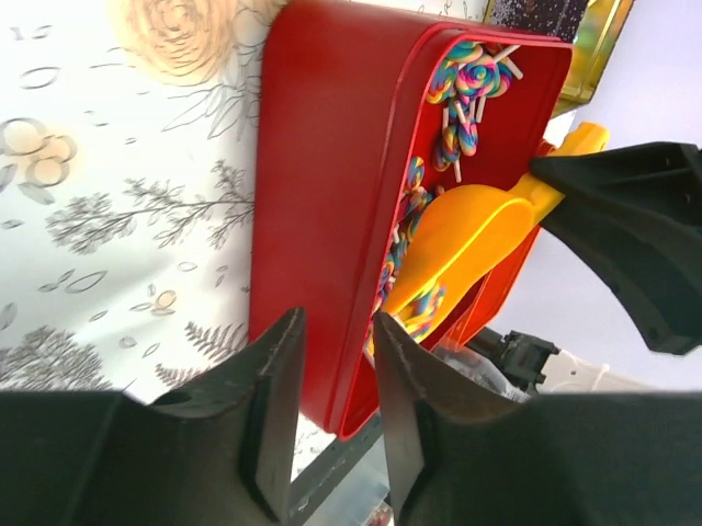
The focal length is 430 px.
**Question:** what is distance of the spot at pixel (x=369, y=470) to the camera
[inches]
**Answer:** Around 24.1 in

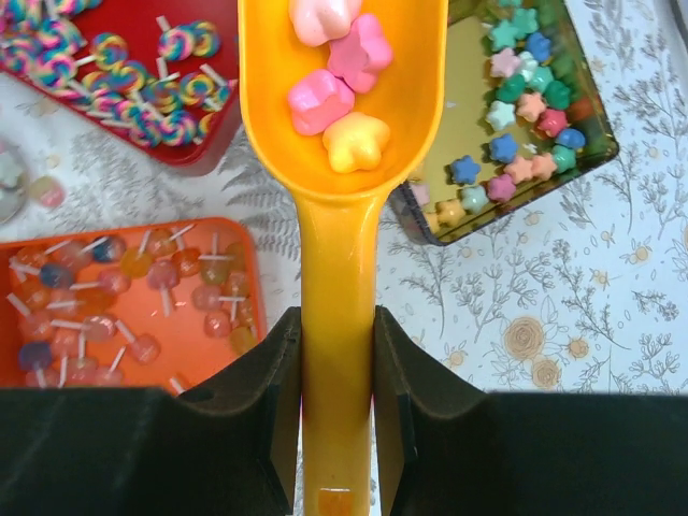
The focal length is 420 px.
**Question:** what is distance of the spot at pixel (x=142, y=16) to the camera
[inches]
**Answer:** Around 12.4 in

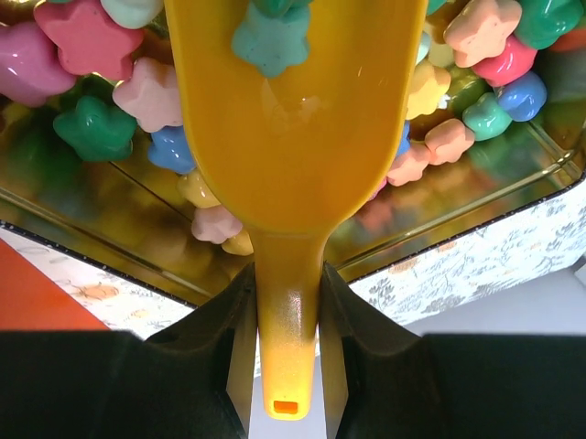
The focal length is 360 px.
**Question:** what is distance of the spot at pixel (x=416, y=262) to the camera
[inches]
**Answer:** Around 12.5 in

